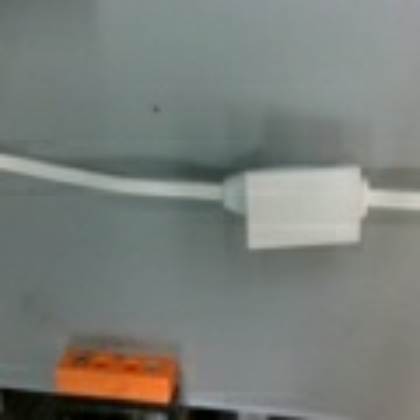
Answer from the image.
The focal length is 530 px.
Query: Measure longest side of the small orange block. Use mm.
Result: 59mm.
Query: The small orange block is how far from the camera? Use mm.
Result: 259mm.
